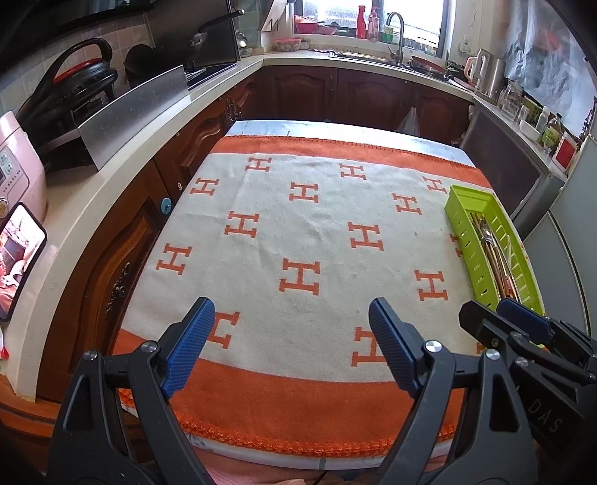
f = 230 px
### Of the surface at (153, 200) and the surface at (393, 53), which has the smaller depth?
surface at (153, 200)

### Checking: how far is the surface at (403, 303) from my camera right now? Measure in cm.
24.7

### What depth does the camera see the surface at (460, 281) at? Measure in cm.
26.0

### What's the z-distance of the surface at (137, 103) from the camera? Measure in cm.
32.3

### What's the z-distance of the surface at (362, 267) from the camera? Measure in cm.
28.1

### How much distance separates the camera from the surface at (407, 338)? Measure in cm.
7.7

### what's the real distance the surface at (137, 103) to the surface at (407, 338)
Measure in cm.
52.7

